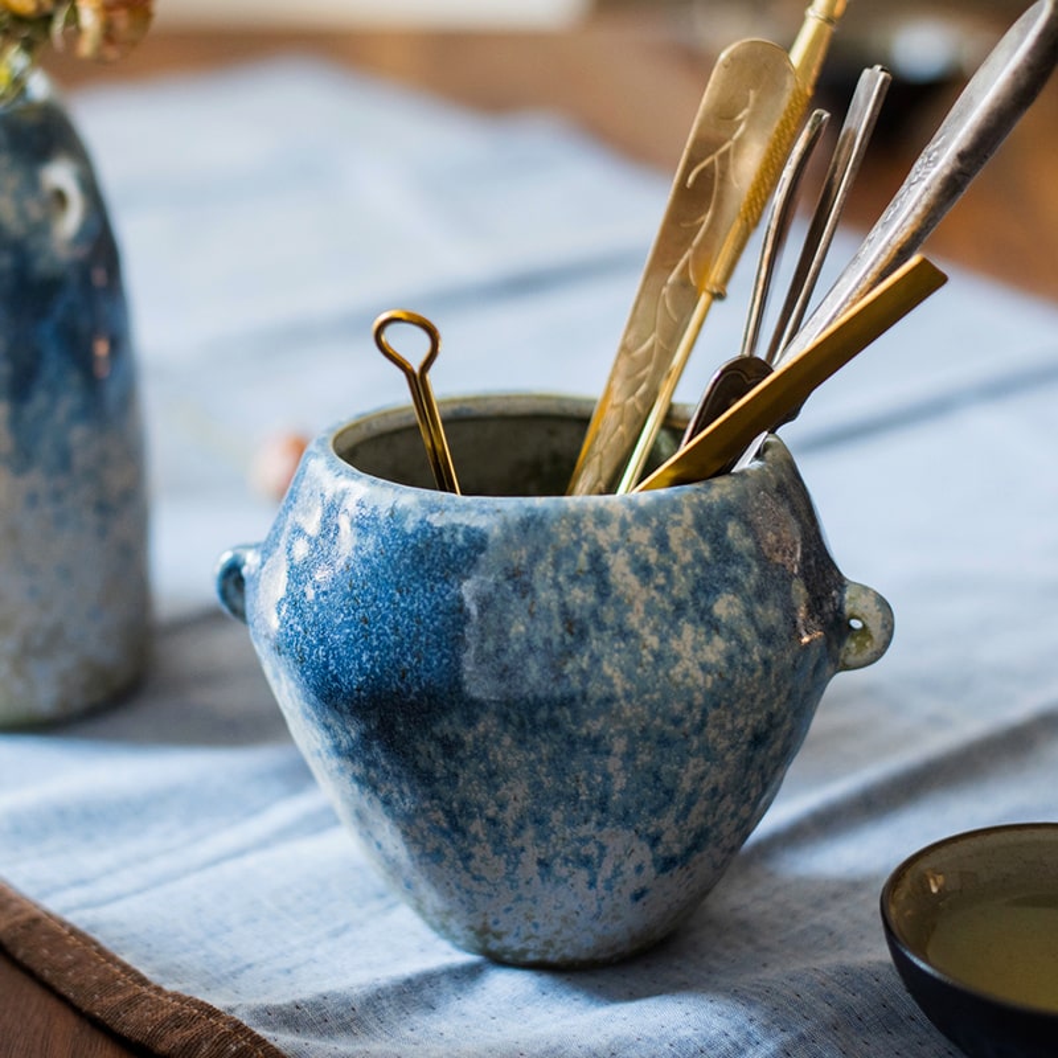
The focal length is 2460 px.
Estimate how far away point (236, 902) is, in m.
0.44
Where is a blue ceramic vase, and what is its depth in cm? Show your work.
Pixel: (546, 667)
Endpoints: (224, 566), (795, 751)
Span in pixels = sqrt((795 - 224)^2 + (751 - 566)^2) = 600 px
Real span ≈ 9.2 cm
Depth = focal length * real span / span in pixels = 2460 * 9.2 / 600 = 37.7 cm
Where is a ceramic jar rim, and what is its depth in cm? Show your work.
Pixel: (483, 411)
Endpoints: (320, 435), (761, 467)
Span in pixels = sqrt((761 - 320)^2 + (467 - 435)^2) = 442 px
Real span ≈ 7.6 cm
Depth = focal length * real span / span in pixels = 2460 * 7.6 / 442 = 42.3 cm
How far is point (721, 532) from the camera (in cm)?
37.7
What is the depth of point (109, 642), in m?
0.51
